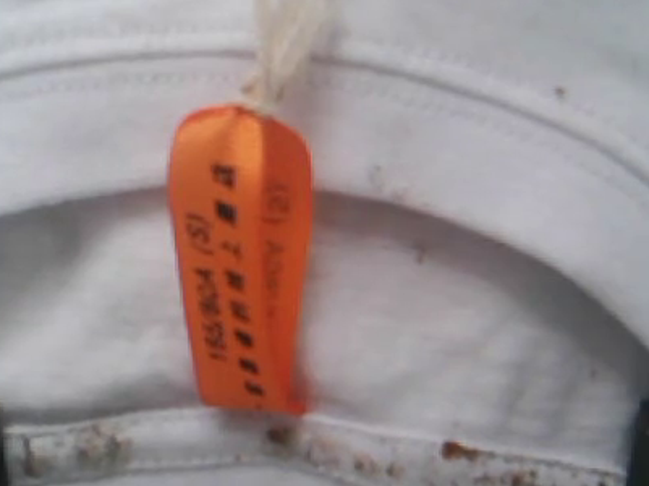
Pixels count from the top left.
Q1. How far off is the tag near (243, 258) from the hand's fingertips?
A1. 1.6 inches

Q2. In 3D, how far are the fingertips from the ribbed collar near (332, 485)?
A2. 0.2 inches

